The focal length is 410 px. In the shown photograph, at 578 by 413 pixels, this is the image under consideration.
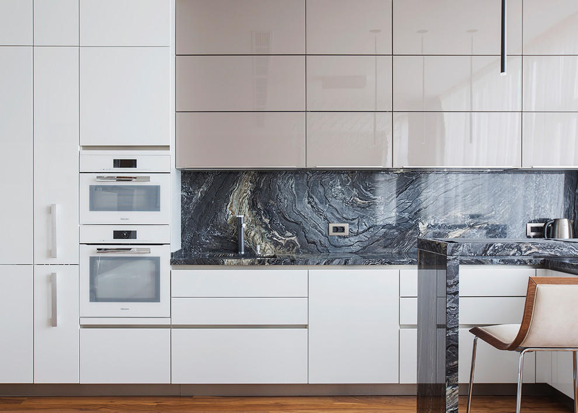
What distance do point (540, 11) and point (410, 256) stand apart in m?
1.79

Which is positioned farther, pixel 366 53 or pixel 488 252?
pixel 366 53

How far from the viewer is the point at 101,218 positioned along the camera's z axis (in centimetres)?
249

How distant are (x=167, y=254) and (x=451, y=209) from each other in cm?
203

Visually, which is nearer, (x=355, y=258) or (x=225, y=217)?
(x=355, y=258)

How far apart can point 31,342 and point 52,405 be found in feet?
1.29

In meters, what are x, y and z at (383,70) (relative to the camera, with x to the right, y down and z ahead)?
(0.61, -0.88, 2.68)

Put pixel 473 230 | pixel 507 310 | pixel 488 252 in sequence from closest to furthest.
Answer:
pixel 488 252
pixel 507 310
pixel 473 230

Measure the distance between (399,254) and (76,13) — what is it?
2.63 meters

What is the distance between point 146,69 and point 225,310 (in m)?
1.55

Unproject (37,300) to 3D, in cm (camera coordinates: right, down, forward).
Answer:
(-152, 57, 249)

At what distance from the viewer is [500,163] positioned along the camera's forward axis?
268cm

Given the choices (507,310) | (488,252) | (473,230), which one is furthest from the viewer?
(473,230)

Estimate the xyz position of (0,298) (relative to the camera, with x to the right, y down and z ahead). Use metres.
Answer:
(-1.74, 0.56, 2.49)

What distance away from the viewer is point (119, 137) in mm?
2510

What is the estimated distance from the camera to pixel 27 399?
2.53 metres

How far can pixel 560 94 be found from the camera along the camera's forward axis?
2658 millimetres

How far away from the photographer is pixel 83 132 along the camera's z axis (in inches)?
98.5

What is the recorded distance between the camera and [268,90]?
8.77ft

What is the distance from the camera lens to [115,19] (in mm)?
2520

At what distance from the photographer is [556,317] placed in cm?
129

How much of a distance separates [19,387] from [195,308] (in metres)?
1.22

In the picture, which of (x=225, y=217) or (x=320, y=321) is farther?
(x=225, y=217)
